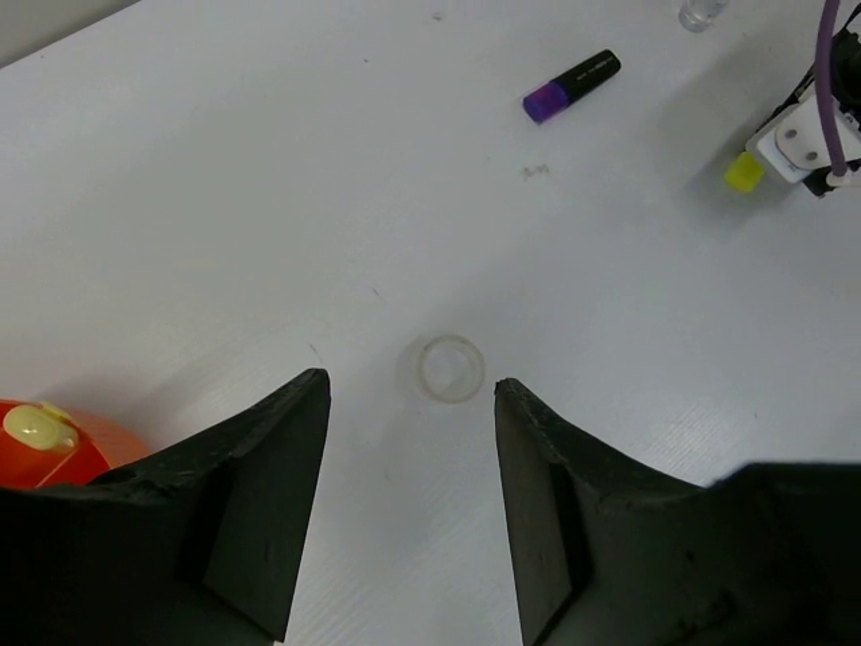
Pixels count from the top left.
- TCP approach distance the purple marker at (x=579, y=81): 379 mm
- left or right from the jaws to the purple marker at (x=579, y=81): right
